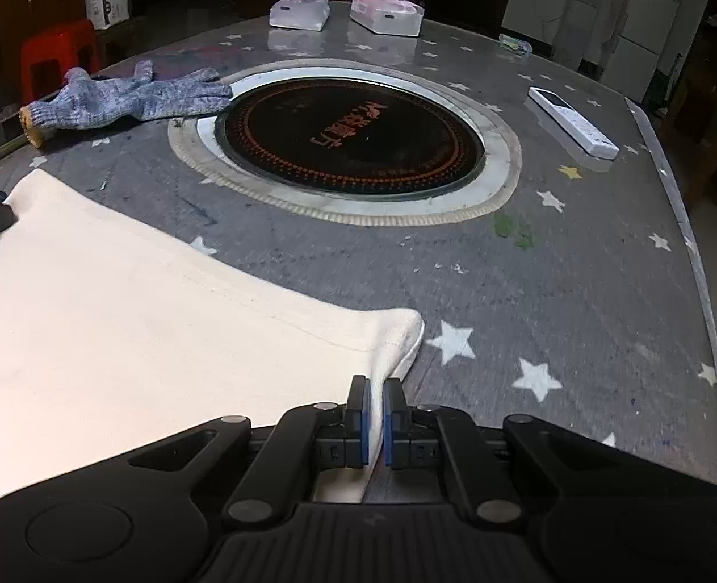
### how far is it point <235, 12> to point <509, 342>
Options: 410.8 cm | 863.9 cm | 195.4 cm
410.8 cm

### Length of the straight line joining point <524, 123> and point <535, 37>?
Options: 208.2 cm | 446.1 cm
446.1 cm

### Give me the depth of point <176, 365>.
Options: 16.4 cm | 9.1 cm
16.4 cm

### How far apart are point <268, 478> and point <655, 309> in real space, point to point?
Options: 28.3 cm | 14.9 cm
28.3 cm

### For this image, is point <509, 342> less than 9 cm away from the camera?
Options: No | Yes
No

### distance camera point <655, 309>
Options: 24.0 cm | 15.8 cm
24.0 cm

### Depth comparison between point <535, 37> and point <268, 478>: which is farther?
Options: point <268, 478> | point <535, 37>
point <535, 37>

